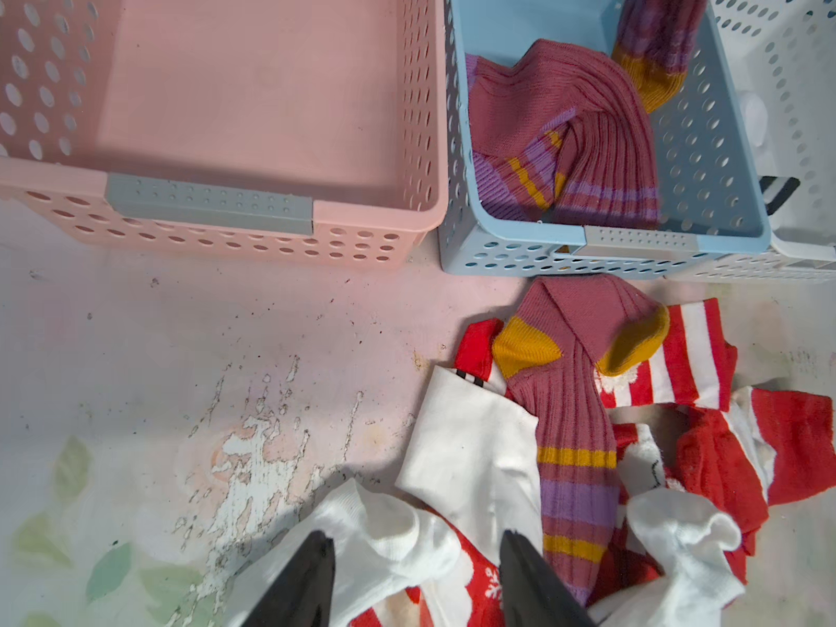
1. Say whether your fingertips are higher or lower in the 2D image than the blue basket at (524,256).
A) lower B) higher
A
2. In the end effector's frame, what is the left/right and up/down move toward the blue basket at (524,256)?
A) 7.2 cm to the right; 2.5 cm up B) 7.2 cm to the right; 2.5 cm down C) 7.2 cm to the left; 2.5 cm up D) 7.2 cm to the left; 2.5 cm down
A
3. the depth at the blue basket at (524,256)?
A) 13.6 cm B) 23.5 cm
B
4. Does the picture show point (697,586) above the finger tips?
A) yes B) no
B
